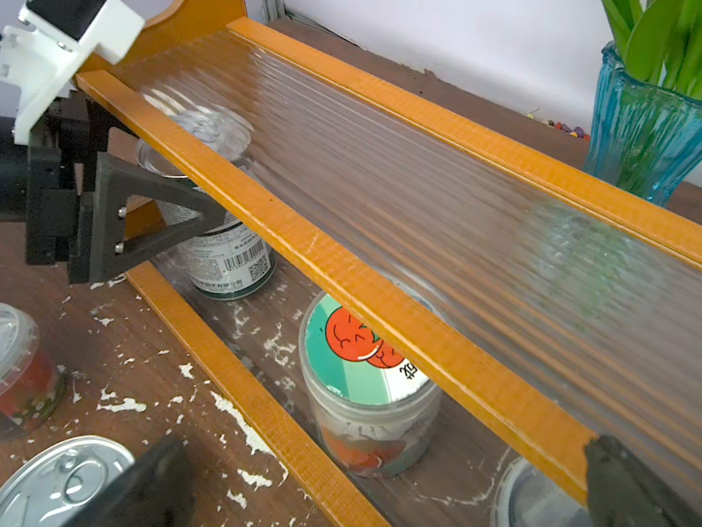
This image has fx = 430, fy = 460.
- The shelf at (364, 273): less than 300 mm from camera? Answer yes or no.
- yes
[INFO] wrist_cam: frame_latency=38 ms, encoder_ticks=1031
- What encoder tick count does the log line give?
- 1031 ticks
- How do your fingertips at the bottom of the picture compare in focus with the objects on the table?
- Fingertips blurry, objects sharper
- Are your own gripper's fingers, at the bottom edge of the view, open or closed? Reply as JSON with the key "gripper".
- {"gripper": "open"}
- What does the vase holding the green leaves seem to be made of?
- Blue tinted glass
